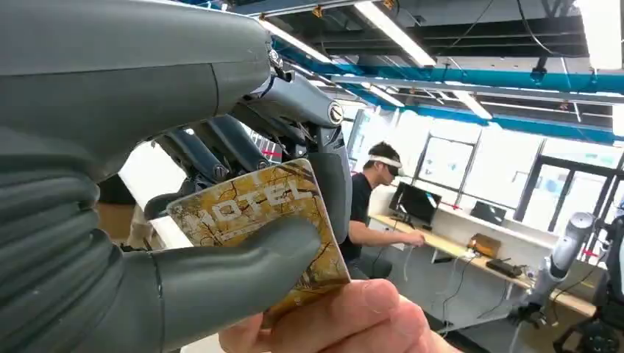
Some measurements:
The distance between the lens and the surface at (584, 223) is 58.6 inches.
